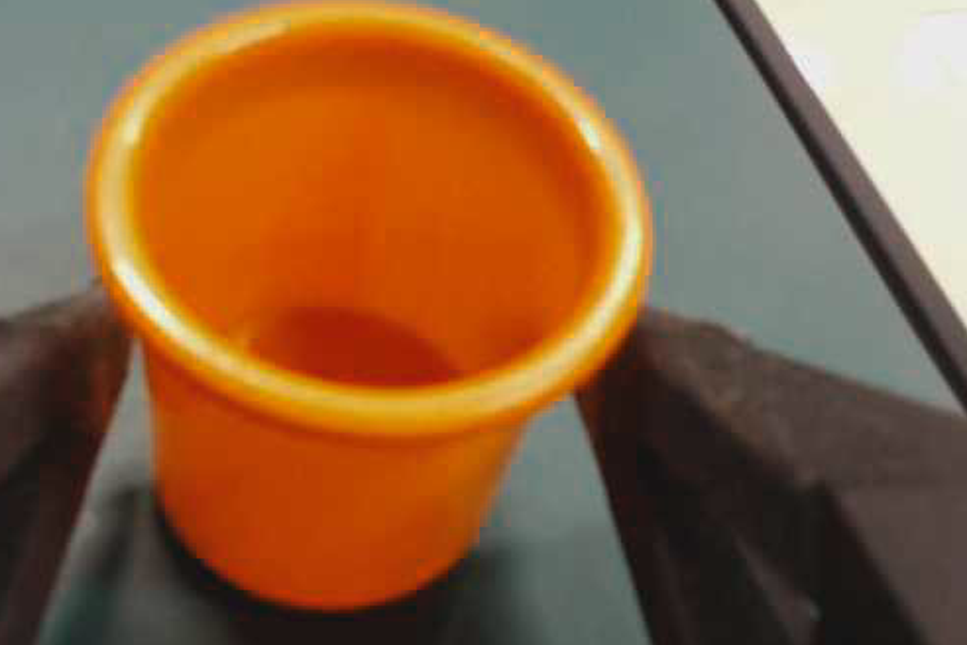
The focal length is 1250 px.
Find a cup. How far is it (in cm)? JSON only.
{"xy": [364, 297], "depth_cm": 18.3}
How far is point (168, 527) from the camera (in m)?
0.172
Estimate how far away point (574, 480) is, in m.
0.183
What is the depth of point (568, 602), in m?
0.171
